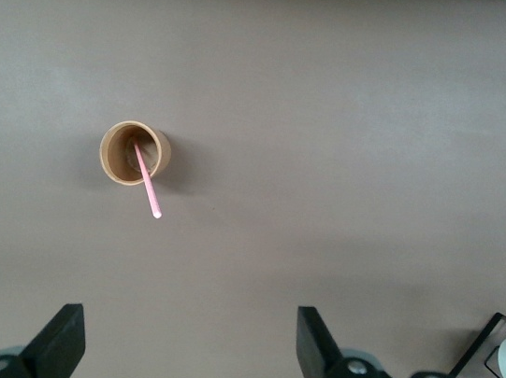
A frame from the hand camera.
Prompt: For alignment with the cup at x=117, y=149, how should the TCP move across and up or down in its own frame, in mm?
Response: 130 millimeters left, then 66 millimeters up.

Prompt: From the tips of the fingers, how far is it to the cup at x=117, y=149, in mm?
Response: 394 millimeters.

